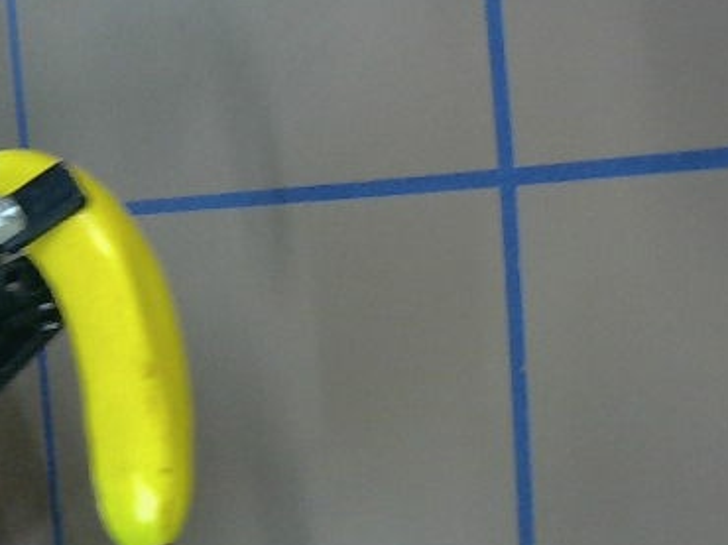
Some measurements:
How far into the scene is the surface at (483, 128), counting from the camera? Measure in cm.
Approx. 49.2 cm
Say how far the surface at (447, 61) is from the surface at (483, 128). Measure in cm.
Approx. 4.4 cm
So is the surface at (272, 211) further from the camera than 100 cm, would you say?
No
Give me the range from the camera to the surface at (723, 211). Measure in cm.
Approx. 42.5 cm
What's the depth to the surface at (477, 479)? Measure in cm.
Approx. 51.9 cm
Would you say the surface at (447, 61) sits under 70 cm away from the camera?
Yes
